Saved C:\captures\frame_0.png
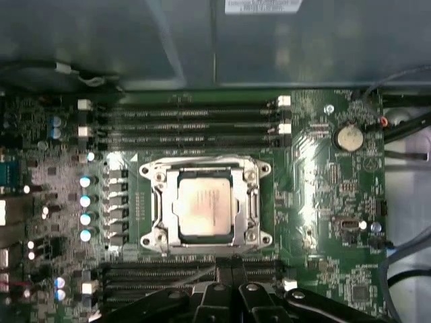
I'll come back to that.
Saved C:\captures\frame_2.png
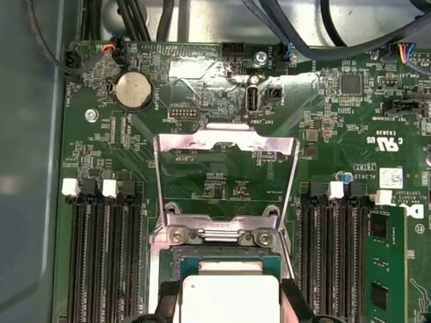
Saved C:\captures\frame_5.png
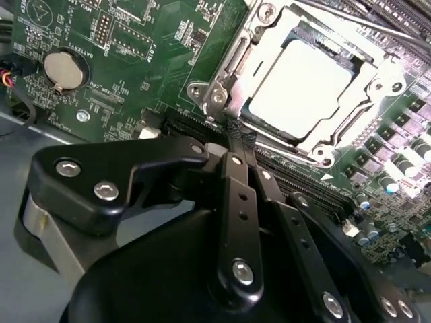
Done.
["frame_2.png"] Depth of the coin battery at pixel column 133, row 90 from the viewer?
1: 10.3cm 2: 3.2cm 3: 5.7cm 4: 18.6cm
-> 4
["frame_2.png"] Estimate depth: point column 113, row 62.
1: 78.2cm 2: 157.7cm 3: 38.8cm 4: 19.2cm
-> 4
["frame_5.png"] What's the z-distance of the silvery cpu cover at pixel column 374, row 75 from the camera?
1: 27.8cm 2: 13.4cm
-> 2
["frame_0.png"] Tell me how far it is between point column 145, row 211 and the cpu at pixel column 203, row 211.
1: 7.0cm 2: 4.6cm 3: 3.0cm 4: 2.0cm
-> 2
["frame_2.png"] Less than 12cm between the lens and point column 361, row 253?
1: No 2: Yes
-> 1
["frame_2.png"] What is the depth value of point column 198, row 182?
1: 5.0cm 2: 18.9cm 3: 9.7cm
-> 2
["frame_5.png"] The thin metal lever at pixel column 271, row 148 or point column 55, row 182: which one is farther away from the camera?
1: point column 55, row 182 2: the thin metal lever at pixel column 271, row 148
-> 2
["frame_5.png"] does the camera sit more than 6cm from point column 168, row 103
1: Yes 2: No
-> 1
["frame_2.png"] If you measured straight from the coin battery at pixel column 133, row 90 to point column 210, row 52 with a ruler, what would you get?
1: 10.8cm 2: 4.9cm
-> 2
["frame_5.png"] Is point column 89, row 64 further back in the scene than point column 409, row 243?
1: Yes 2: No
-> 2
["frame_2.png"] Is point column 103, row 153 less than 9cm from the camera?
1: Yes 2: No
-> 2
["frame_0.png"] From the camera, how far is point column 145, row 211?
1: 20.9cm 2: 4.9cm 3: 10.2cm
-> 1
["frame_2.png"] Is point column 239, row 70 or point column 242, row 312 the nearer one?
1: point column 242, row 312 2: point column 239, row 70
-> 1
